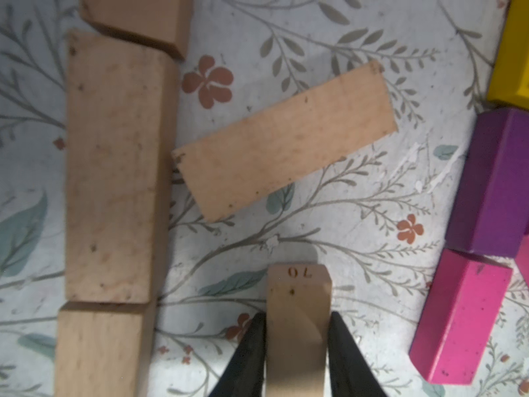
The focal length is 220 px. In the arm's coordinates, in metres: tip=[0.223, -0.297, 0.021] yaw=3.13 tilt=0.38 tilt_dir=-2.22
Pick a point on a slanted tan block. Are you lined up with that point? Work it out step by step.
Slanted tan block: at (283, 141)
Spot straight below the gripper: (295, 323)
Error right in the picture ≈ -0.006 m
Error up in the picture ≈ 0.070 m
Picture right, in the arm's axes = (cos(yaw), sin(yaw)) = (cos(3.13), sin(3.13)) = (-1.000, 0.012)
Picture up, in the arm's axes = (-sin(yaw), cos(yaw)) = (-0.012, -1.000)
Move = error right × picture right + error up × picture up = -0.006 × (-1.000, 0.012) + 0.070 × (-0.012, -1.000) = (0.005, -0.070) m
Target = tip + move = (0.223, -0.297) + (0.005, -0.070) = (0.228, -0.367) m
Distance to move = √(0.005² + (-0.070)²) = 0.070 m
Lined up (within 0.02 m)? 0.070 ≥ 0.02, so no
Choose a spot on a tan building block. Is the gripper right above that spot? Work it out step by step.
Tan building block: at (295, 295)
Spot straight below the gripper: (295, 323)
Error right in the picture ≈ -0.002 m
Error up in the picture ≈ 0.019 m
Picture right, in the arm's axes = (cos(yaw), sin(yaw)) = (cos(3.13), sin(3.13)) = (-1.000, 0.012)
Picture up, in the arm's axes = (-sin(yaw), cos(yaw)) = (-0.012, -1.000)
Move = error right × picture right + error up × picture up = -0.002 × (-1.000, 0.012) + 0.019 × (-0.012, -1.000) = (0.002, -0.019) m
Target = tip + move = (0.223, -0.297) + (0.002, -0.019) = (0.225, -0.316) m
Distance to move = √(0.002² + (-0.019)²) = 0.019 m
Lined up (within 0.02 m)? 0.019 < 0.02, so yes
